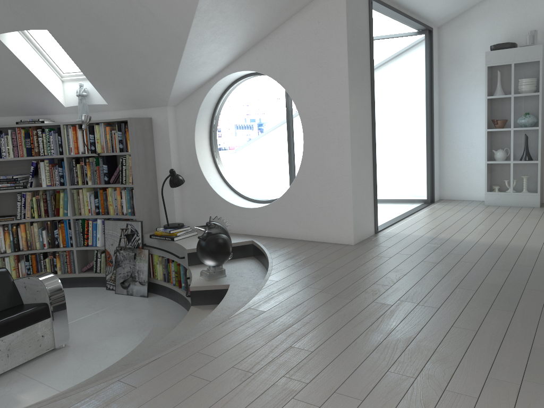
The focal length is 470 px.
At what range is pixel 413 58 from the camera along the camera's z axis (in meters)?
27.2

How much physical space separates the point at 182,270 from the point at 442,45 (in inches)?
187

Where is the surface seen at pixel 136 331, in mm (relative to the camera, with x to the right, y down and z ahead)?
(-1283, 1342, 4452)

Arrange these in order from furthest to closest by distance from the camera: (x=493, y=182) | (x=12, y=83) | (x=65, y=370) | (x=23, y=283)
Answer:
(x=493, y=182), (x=12, y=83), (x=23, y=283), (x=65, y=370)

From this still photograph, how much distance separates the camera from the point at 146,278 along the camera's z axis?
540cm

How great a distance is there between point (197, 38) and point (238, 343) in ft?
9.24

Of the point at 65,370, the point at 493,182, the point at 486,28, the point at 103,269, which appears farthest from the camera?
the point at 493,182

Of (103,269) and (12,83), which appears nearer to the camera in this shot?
(12,83)

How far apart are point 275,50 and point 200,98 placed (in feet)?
3.69

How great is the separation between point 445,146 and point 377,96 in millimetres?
21872

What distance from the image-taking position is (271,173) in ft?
82.6

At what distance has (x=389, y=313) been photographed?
2.81 meters

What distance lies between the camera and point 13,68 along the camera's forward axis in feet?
17.0

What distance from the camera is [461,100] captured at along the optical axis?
662 cm

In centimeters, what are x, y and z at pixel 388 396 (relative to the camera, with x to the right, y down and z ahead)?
(48, 85, 195)

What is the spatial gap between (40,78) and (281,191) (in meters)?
20.0

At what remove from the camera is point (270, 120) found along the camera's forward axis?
35490mm

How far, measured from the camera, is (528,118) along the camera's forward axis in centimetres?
2509

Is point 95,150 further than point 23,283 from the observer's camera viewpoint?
Yes

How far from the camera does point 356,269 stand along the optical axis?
3714 millimetres

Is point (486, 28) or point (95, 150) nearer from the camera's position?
point (95, 150)

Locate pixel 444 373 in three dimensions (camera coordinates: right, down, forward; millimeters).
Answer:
(769, 820, 2101)

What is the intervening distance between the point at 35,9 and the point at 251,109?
3124cm
